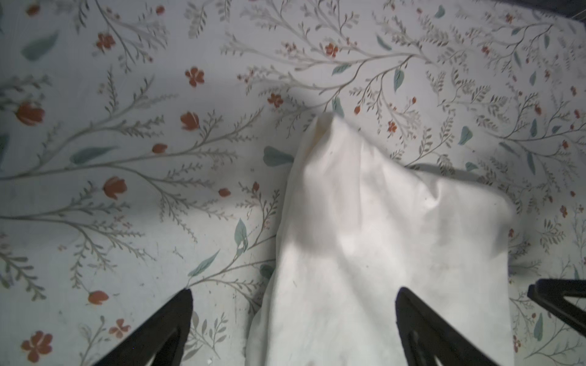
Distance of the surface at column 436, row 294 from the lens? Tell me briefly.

About 19.7 centimeters from the camera.

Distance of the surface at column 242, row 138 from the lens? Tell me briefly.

About 19.0 centimeters from the camera.

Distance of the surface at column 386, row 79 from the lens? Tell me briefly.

About 24.6 centimeters from the camera.

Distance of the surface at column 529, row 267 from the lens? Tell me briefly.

About 27.3 centimeters from the camera.

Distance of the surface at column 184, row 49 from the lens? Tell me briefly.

About 18.5 centimeters from the camera.

